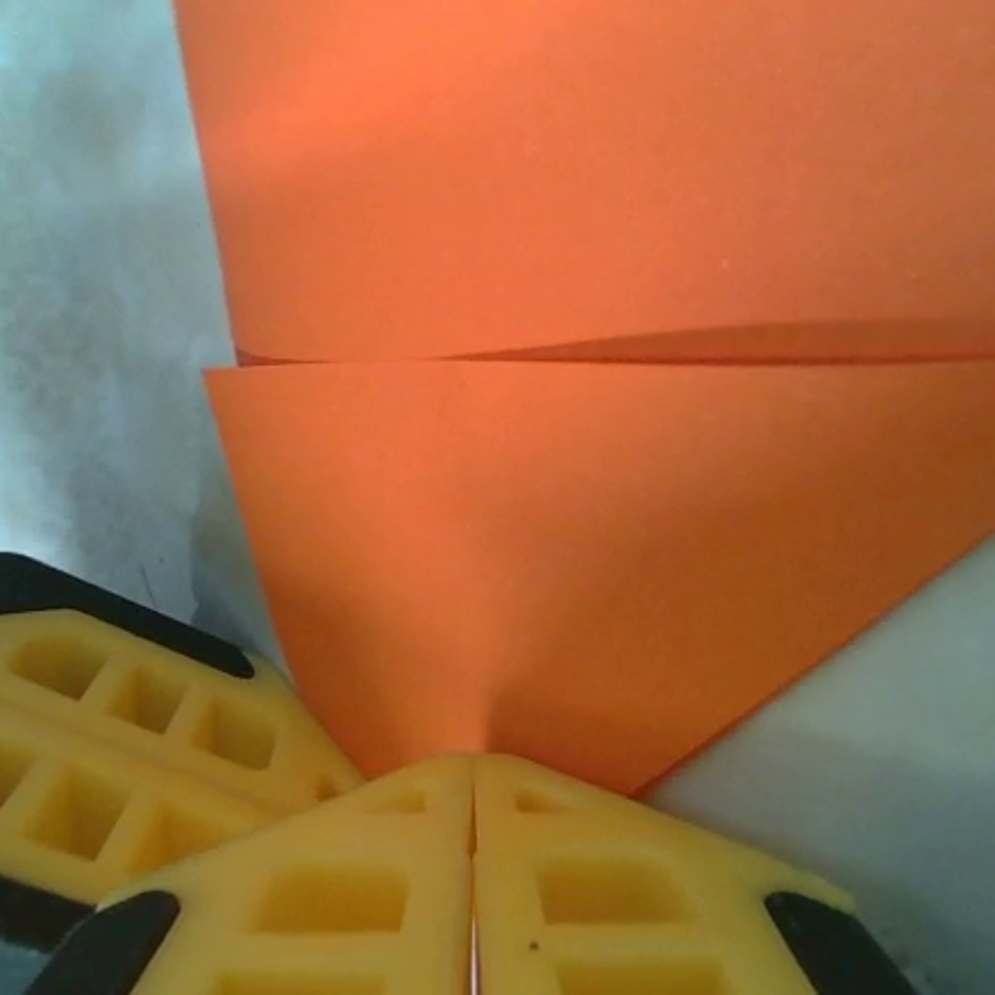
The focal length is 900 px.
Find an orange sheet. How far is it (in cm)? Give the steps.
Pixel: (566, 564)
Endpoints: (704, 367), (711, 735)
Size in pixels = √((711 − 704)² + (735 − 367)²) = 368 px
True size ≈ 3.1 cm
Depth = focal length × true size ÷ size in pixels = 900 × 3.1 ÷ 368 = 7.6 cm
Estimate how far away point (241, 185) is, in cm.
10.7
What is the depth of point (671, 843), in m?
0.070
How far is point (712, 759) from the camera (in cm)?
7.6
